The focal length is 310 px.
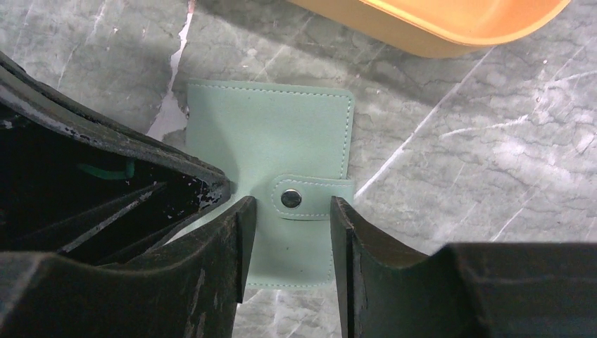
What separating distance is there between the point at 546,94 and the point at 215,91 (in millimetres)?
169

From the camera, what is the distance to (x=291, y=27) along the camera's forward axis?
0.147 metres

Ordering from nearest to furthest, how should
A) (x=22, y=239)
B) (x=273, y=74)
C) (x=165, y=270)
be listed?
(x=165, y=270), (x=22, y=239), (x=273, y=74)

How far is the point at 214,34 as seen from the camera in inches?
5.78

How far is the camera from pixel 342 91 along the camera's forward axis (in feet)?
0.501

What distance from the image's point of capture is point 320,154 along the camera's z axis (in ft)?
0.508

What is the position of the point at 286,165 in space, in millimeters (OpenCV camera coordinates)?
(-9, -1, 156)

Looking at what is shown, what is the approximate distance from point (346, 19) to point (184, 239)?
0.108 meters

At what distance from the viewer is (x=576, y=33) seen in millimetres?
150

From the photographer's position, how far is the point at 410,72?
0.499ft

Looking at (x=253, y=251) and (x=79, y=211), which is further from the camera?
(x=253, y=251)

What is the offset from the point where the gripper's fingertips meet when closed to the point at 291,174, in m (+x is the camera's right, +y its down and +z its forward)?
(-0.001, -0.015, 0.006)

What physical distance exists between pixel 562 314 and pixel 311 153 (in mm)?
129

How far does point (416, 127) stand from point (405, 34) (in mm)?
52

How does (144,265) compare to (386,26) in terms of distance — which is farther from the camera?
(386,26)

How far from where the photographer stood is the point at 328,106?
0.153 metres

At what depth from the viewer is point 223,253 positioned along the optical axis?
103 mm

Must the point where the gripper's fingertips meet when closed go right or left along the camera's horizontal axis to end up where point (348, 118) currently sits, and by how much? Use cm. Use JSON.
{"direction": "right", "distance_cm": 2.8}

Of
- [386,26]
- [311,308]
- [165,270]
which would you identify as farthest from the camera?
[311,308]

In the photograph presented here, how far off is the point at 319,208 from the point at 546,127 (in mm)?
127

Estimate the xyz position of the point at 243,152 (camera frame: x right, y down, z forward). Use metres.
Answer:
(-0.031, -0.008, 0.156)

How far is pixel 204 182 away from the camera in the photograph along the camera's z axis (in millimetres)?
128

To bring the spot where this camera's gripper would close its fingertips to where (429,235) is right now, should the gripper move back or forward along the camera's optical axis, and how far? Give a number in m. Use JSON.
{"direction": "forward", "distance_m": 0.020}

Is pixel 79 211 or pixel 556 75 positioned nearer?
pixel 79 211

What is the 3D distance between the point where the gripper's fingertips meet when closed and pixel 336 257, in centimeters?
3.2

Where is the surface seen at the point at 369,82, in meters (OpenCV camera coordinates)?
(0.033, -0.042, 0.153)

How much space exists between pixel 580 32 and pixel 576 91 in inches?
1.14
